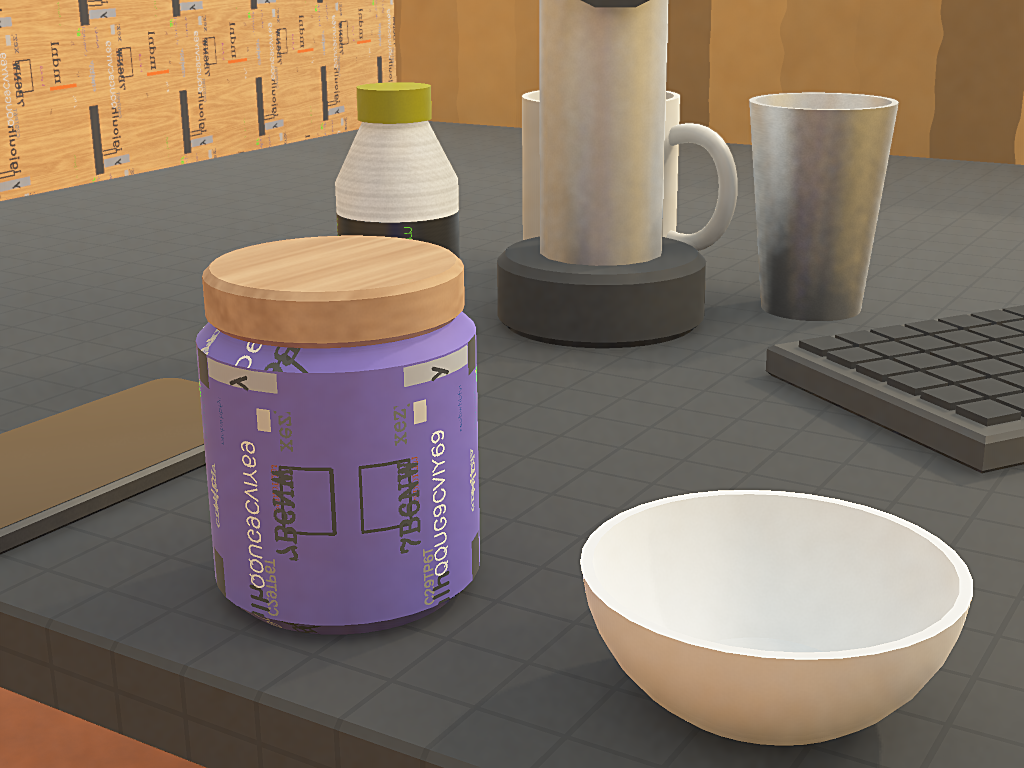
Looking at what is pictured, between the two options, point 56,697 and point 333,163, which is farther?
point 333,163

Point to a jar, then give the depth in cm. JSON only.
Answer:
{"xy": [340, 431], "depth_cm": 35.8}

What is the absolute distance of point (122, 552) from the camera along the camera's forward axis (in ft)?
1.426

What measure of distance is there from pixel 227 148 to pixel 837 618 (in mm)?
3966

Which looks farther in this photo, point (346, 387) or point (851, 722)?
point (346, 387)

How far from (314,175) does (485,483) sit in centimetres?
66.1

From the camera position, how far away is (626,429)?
0.537 m

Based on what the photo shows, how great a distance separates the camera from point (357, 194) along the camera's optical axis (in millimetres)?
552

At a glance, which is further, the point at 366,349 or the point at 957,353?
the point at 957,353

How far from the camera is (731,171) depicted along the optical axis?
71.8 centimetres

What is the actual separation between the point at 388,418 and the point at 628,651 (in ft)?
0.295

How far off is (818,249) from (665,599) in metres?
0.338

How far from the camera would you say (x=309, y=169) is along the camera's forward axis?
1.127 m

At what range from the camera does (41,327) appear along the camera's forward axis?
683 millimetres

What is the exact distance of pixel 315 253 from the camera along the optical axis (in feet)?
1.290

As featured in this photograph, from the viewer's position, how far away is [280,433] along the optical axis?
36.0cm

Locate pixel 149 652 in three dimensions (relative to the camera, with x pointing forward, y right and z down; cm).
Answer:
(37.4, -9.8, 7.2)

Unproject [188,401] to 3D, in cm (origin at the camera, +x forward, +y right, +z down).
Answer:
(54.8, -12.8, 0.7)
